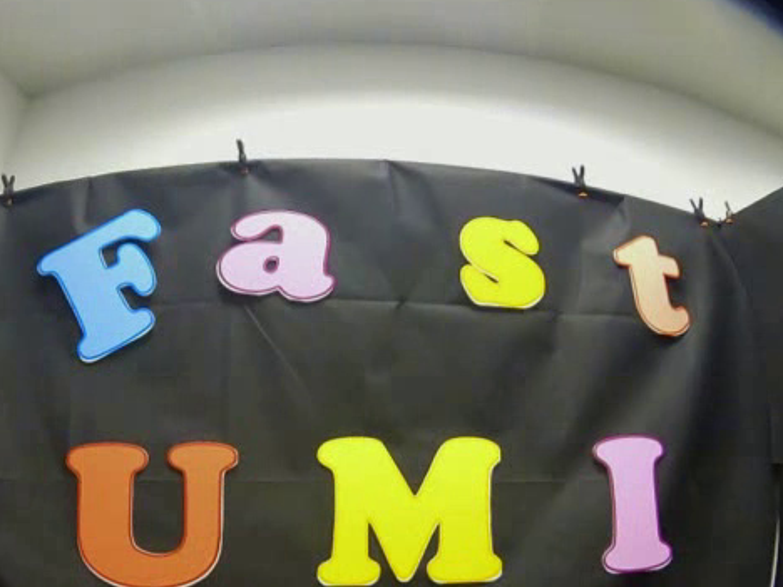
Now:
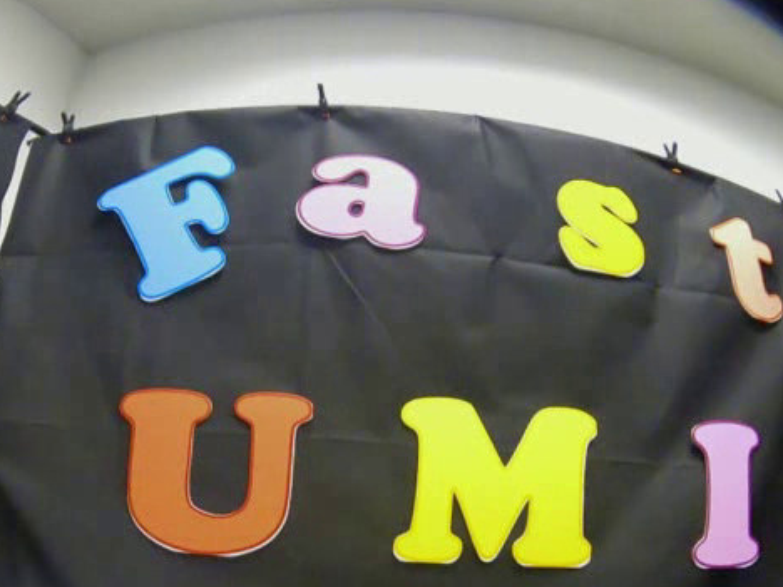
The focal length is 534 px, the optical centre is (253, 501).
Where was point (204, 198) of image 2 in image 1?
[134, 260]
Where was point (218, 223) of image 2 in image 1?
[146, 285]
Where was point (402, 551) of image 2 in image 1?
[325, 577]
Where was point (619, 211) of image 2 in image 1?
[521, 244]
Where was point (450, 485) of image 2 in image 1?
[366, 516]
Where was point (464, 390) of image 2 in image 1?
[374, 428]
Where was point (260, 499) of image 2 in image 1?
[195, 538]
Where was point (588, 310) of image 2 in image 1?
[490, 343]
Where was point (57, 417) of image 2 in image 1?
[11, 470]
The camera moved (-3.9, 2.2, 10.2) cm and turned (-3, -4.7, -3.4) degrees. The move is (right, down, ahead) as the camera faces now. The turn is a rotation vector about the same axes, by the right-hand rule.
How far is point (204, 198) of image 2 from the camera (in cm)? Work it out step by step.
In image 1: (134, 260)
Lens distortion: too large to triangulate
Depth by eye ≈ 79.9 cm
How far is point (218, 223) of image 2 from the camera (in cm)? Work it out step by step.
In image 1: (146, 285)
Lens distortion: too large to triangulate
Depth by eye ≈ 80.3 cm
